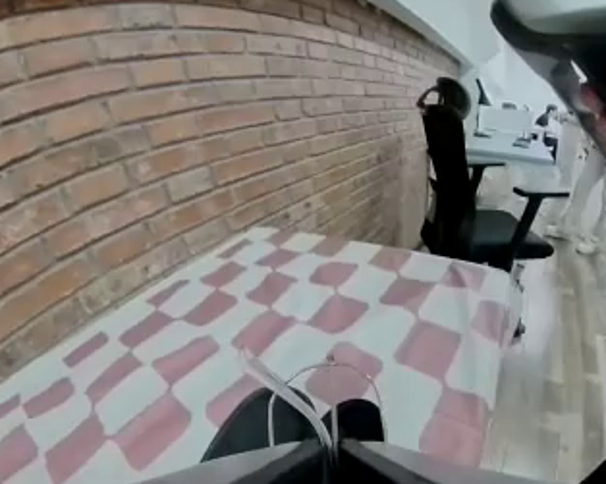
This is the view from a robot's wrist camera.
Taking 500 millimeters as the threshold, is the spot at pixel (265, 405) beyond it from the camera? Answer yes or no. No
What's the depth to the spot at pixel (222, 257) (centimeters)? 61.4 centimeters
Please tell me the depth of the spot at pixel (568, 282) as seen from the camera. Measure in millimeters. 1421 millimeters
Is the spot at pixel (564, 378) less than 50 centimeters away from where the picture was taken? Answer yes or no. No
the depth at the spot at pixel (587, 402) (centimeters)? 73.5 centimeters
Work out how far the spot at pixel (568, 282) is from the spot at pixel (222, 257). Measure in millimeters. 2019 millimeters
